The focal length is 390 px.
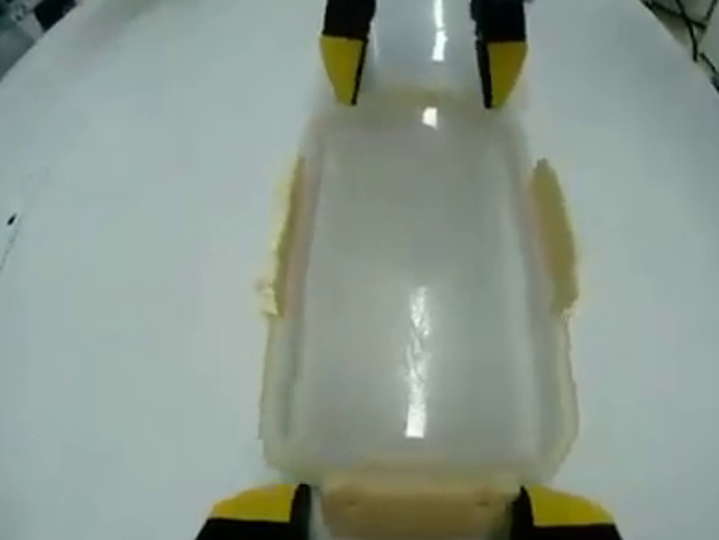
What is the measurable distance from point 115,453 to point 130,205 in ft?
0.445

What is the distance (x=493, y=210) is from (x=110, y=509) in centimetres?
21.7

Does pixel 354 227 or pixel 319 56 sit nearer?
pixel 354 227

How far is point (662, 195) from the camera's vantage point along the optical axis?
0.163 meters

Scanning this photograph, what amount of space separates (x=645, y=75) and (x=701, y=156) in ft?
0.304

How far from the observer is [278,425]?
13.1 centimetres

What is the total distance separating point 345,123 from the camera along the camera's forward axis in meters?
0.203

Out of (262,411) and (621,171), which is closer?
(262,411)

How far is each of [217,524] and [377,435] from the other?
6.2 cm

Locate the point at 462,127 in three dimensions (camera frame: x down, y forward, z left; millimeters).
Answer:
(-77, 193, -52)

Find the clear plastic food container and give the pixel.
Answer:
(419, 301)

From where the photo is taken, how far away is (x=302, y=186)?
183 millimetres

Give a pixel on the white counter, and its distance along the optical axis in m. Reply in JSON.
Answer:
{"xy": [104, 329], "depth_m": 0.163}

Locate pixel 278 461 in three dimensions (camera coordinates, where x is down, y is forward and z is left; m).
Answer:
(0.067, 0.126, 0.031)

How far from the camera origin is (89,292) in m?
0.175

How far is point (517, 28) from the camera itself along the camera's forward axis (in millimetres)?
145

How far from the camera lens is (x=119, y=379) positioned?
150mm

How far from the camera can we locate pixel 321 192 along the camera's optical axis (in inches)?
7.06

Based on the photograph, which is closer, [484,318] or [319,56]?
[484,318]
